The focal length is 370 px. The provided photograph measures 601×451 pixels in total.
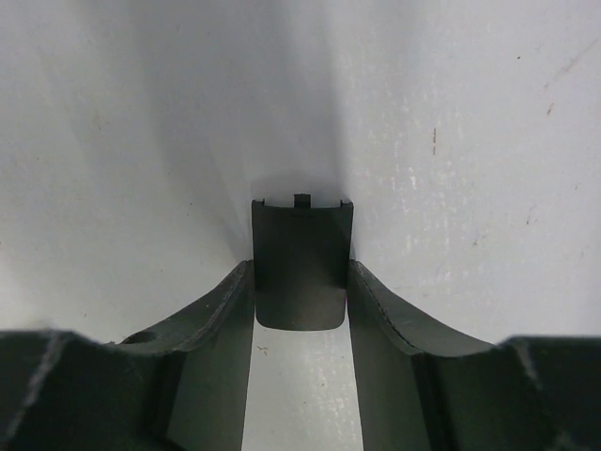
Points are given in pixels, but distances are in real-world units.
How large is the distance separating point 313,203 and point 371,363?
67mm

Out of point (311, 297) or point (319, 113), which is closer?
point (319, 113)

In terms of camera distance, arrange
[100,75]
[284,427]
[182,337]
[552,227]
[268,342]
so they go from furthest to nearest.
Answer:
1. [284,427]
2. [268,342]
3. [552,227]
4. [100,75]
5. [182,337]

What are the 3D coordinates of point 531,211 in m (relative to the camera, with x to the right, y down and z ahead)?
(0.088, -0.006, 0.141)

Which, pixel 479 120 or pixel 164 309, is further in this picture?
pixel 164 309

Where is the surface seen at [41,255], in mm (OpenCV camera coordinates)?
(-108, 11, 149)

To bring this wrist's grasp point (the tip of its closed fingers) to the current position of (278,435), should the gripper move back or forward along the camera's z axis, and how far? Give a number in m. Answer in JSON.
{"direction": "forward", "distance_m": 0.042}

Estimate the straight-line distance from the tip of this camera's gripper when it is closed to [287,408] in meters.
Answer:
0.081

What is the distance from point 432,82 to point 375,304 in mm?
77

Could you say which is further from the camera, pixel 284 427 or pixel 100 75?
pixel 284 427

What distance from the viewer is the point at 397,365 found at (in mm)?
64

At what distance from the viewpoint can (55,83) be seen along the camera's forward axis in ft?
0.402

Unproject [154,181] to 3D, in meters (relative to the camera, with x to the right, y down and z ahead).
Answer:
(-0.056, -0.017, 0.136)

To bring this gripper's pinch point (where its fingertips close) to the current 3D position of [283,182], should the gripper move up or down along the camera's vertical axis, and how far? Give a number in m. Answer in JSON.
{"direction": "up", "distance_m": 0.034}

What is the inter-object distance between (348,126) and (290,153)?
2.3 cm

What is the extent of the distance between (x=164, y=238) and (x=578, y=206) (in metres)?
0.162

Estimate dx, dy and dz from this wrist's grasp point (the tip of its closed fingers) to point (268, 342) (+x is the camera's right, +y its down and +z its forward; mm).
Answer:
(-15, 35, 17)

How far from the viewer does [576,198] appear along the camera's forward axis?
13.8 centimetres

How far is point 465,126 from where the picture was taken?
128 millimetres

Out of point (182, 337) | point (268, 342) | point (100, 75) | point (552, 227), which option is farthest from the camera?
point (268, 342)

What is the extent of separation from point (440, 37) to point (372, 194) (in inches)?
2.21

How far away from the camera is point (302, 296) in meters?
0.148

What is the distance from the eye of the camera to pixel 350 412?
0.185 m

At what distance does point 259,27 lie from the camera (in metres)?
0.116

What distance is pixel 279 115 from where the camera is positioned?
4.99 inches

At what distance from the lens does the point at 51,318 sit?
16.2 centimetres

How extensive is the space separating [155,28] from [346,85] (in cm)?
6.4
